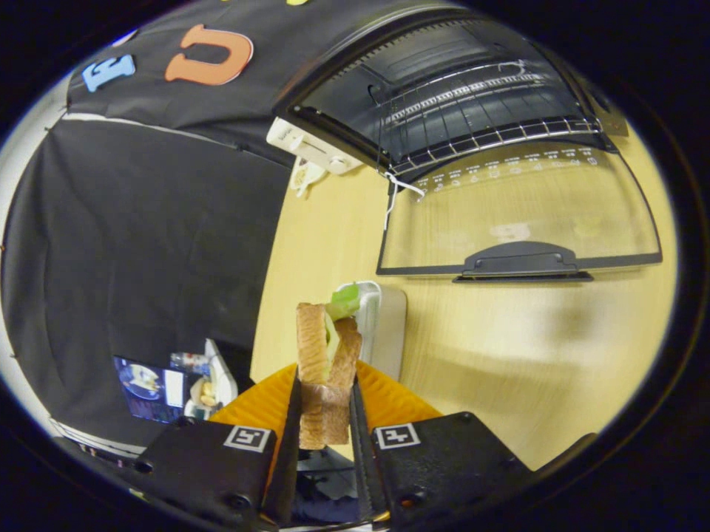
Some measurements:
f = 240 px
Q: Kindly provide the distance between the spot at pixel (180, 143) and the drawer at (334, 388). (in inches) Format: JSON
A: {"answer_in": null}
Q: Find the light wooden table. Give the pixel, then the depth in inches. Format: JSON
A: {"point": [512, 355], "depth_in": 6}
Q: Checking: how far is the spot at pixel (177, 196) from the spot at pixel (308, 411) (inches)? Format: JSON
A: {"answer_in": 35}
